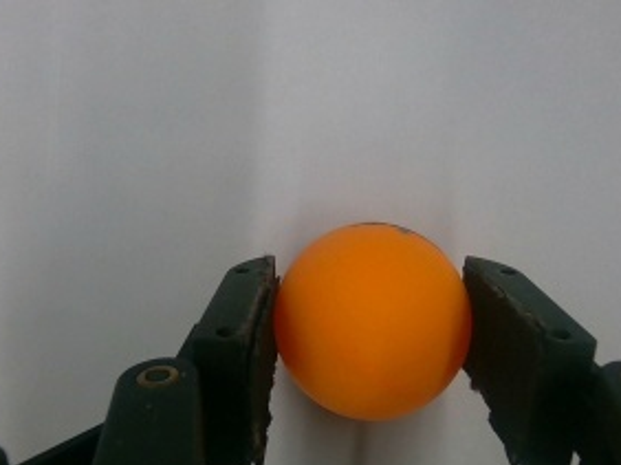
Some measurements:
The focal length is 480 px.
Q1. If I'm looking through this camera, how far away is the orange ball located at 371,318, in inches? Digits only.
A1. 2.9

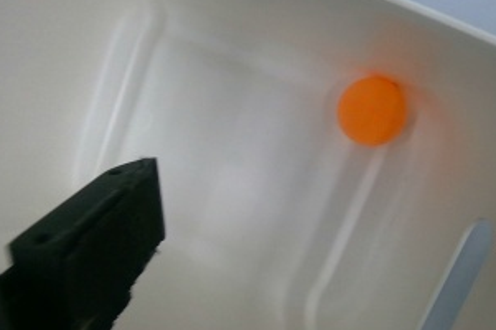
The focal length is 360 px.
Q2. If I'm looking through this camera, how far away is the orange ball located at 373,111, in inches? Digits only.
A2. 9.1

